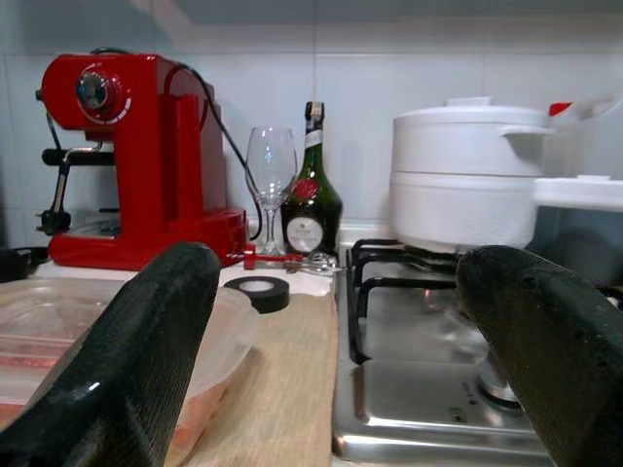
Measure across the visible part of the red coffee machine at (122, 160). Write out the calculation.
Physical size ≈ 25.8 cm
Endpoints: (47, 163), (223, 157)
Size in the image = √((223 - 47)² + (163 - 157)²) = 176 px
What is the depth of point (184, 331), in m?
0.076
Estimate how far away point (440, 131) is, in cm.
44.5
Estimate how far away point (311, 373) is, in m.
0.266
